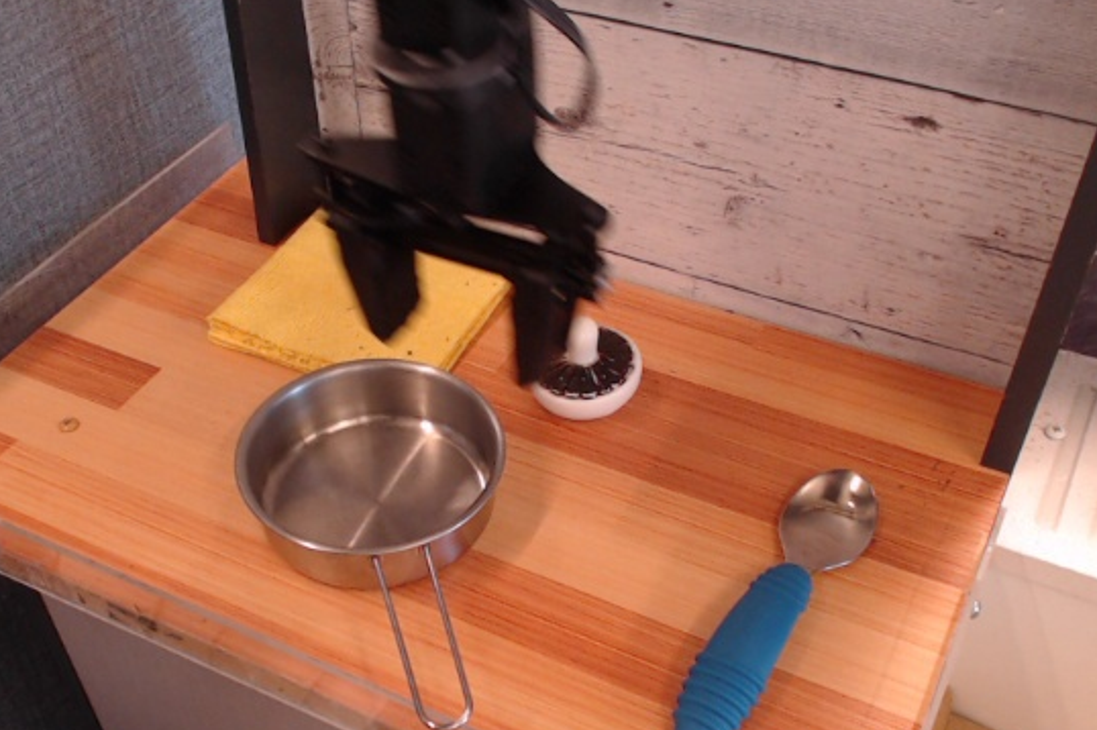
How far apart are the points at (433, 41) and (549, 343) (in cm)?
10.2
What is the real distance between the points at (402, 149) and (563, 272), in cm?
6.1
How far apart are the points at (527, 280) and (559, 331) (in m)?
0.045
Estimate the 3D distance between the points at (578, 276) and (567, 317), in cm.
3.5
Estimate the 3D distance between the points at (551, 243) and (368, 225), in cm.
6.4
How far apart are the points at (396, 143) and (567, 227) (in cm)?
5.7
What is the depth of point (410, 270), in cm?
43.7
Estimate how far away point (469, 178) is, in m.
0.367
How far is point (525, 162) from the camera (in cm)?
39.1
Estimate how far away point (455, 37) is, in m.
0.336
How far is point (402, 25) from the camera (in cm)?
34.0
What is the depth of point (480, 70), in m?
0.342
